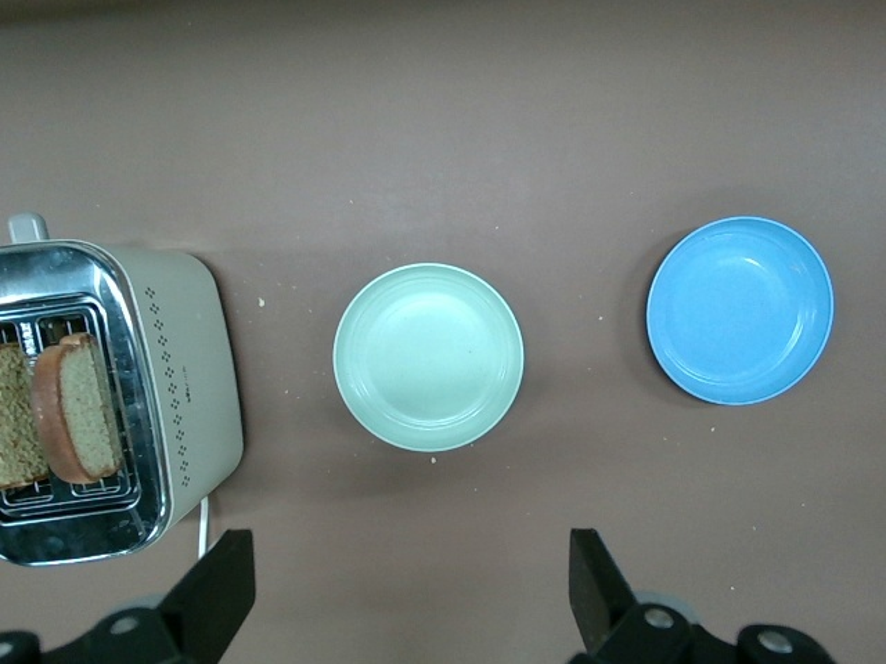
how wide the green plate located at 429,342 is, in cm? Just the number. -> 19.8
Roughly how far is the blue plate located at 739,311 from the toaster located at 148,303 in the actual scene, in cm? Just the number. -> 57.3
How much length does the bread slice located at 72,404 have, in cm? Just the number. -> 10.2
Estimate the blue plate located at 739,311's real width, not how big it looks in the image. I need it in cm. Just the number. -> 19.4
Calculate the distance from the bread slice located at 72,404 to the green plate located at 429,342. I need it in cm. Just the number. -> 32.1
